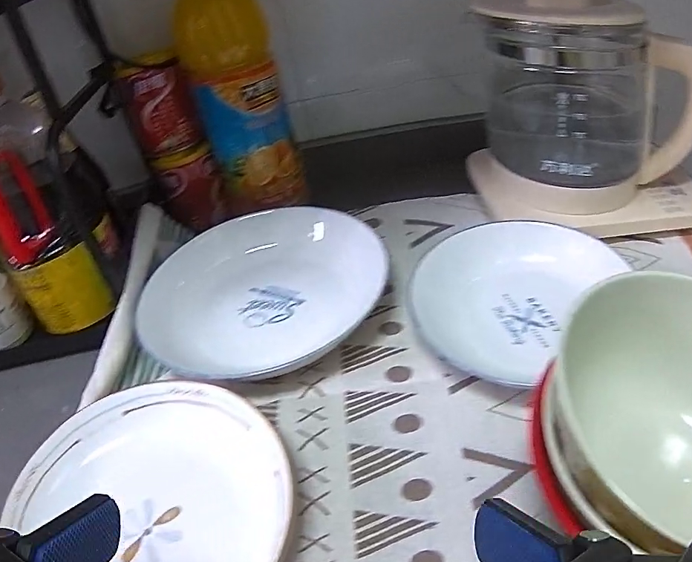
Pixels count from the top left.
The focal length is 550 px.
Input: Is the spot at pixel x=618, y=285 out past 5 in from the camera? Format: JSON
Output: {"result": true}
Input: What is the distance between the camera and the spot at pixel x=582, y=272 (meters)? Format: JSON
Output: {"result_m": 0.403}
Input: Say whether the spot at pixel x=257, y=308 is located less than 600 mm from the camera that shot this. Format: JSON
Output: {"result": true}
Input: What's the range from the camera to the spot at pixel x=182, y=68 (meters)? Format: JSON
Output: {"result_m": 0.478}
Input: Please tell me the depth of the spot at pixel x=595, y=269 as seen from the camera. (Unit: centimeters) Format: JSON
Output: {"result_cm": 39.5}
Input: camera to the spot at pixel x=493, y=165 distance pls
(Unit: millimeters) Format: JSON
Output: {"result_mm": 491}
